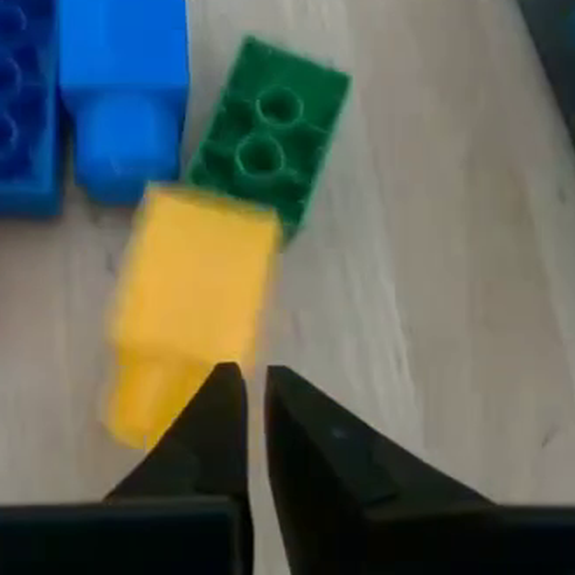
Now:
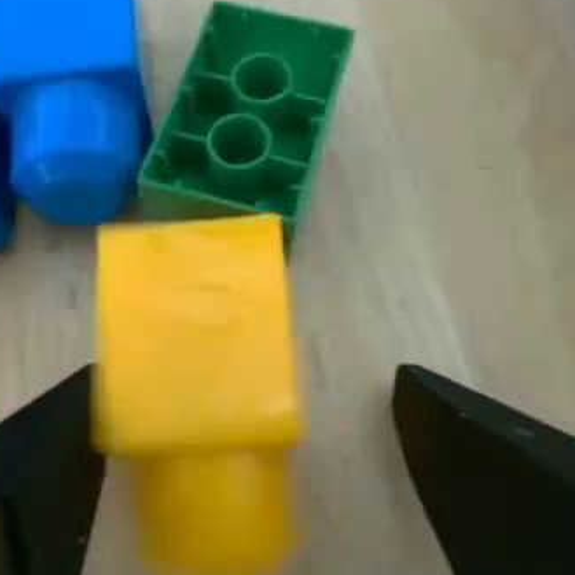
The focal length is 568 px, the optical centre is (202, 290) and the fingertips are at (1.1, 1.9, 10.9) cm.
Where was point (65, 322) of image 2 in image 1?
[104, 280]
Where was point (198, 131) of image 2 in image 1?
[228, 144]
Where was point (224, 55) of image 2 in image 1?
[251, 82]
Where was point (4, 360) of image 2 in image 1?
[55, 308]
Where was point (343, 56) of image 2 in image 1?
[343, 99]
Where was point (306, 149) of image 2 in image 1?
[310, 170]
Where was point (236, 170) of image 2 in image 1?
[255, 179]
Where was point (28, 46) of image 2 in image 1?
[99, 60]
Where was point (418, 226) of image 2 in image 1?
[381, 236]
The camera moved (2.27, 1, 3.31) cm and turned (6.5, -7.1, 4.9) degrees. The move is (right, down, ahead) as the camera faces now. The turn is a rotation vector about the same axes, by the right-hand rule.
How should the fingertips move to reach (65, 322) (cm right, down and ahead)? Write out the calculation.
Match in image 1: (104, 280)
Lens distortion: small
Corrected for the turn = (104, 280) rotated by (-6.5, 7.1, -4.9) degrees = (177, 350)
Parallax in x = 177 − 65 = 112 px
Pixels from centre = 177 − 202 = -25 px
Depth = (focal length × move right − pixels from centre × move ahead) ÷ parallax = (568 × 2.27 − (-25) × 3.31) ÷ 112 = (1289.36 − (-82.75)) ÷ 112 = 1372.11 ÷ 112 = 12.3 cm
Right of the camera = (x − centre x) × depth ÷ focal length = (65 − 202) × 12.3 ÷ 568 = -3.0 cm
Down from the camera = (y − centre y) × depth ÷ focal length = (322 − 290) × 12.3 ÷ 568 = 0.7 cm
Offset = (right, down, depth) − fingertips = (-3.0, 0.7, 12.3) − (1.1, 1.9, 10.9) = (-4.1, -1.2, 1.4) cm
Between the fingers? no
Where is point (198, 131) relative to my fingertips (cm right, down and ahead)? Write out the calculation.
Match in image 1: (228, 144)
Lens distortion: small
Corrected for the turn = (228, 144) rotated by (-6.5, 7.1, -4.9) degrees = (288, 205)
Parallax in x = 288 − 198 = 90 px
Pixels from centre = 288 − 202 = 86 px
Depth = (focal length × move right − pixels from centre × move ahead) ÷ parallax = (568 × 2.27 − 86 × 3.31) ÷ 90 = (1289.36 − 284.66) ÷ 90 = 1004.7 ÷ 90 = 11.2 cm
Right of the camera = (x − centre x) × depth ÷ focal length = (198 − 202) × 11.2 ÷ 568 = -0.1 cm
Down from the camera = (y − centre y) × depth ÷ focal length = (131 − 290) × 11.2 ÷ 568 = -3.1 cm
Offset = (right, down, depth) − fingertips = (-0.1, -3.1, 11.2) − (1.1, 1.9, 10.9) = (-1.2, -5.0, 0.3) cm
Between the fingers? no
